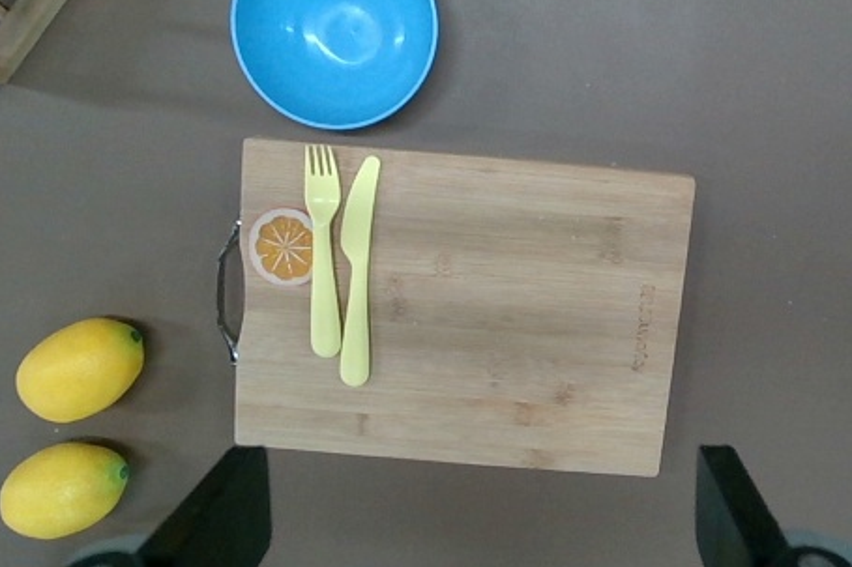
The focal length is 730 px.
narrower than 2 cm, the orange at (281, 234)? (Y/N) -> N
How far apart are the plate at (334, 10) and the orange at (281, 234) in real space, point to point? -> 16.6 cm
